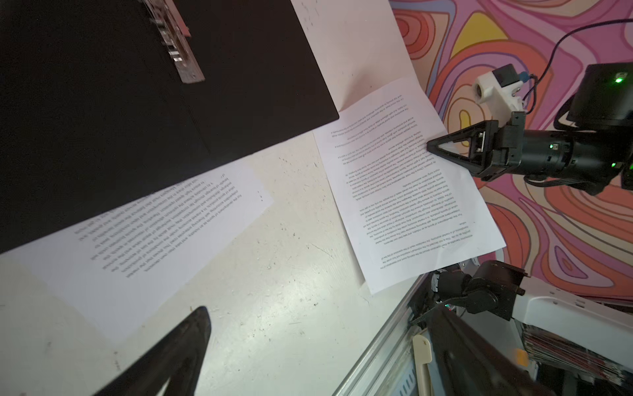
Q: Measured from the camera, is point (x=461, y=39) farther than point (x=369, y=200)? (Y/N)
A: Y
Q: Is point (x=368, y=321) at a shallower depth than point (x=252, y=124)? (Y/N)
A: N
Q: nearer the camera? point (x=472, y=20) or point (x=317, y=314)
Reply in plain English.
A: Depth-wise, of point (x=472, y=20) and point (x=317, y=314), the nearer is point (x=317, y=314).
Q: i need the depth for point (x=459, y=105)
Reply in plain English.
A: The z-distance from the camera to point (x=459, y=105) is 23.6 in.
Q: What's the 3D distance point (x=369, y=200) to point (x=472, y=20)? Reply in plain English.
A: Measured in 3D, the distance from point (x=369, y=200) to point (x=472, y=20) is 19.4 in.
